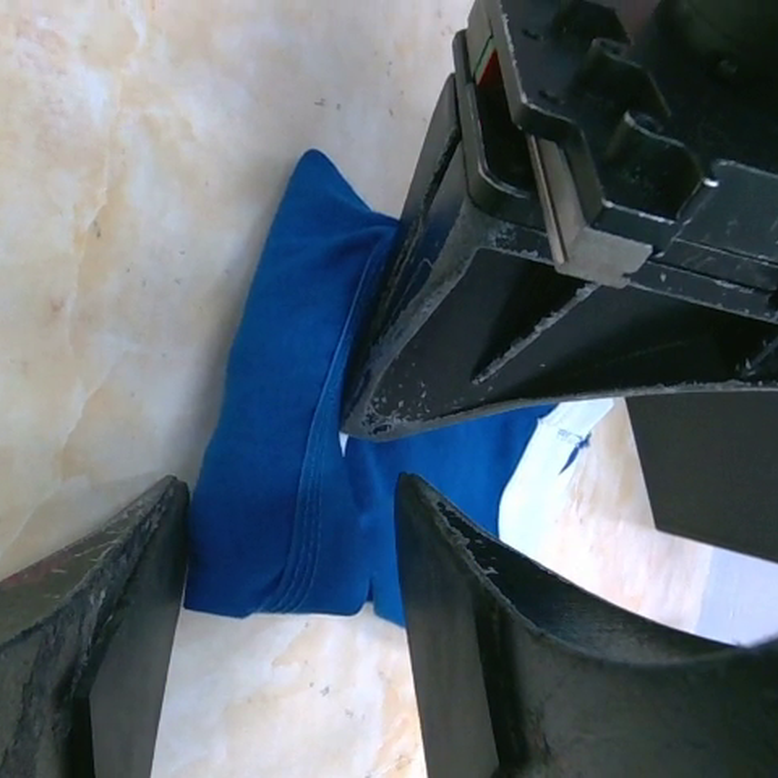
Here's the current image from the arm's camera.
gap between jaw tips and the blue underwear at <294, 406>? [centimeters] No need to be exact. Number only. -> 2
